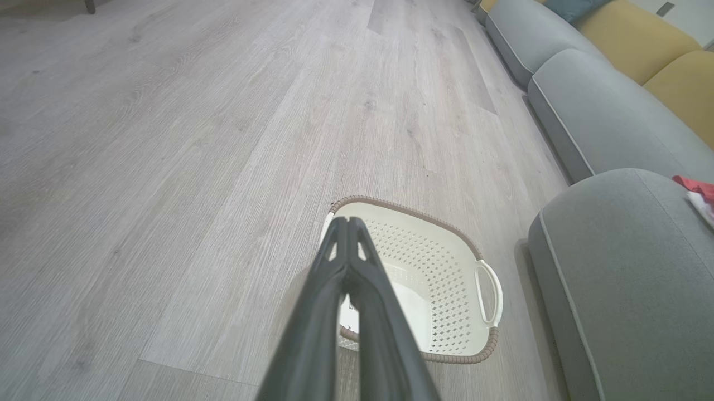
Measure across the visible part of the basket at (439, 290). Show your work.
Actual size ≈ 31.4 cm
Edges: (356, 196), (492, 351)
Size in pixels = √((492 - 356)² + (351 - 196)²) = 206 px
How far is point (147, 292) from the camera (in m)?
0.425
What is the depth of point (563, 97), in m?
1.341
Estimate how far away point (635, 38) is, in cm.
166.8
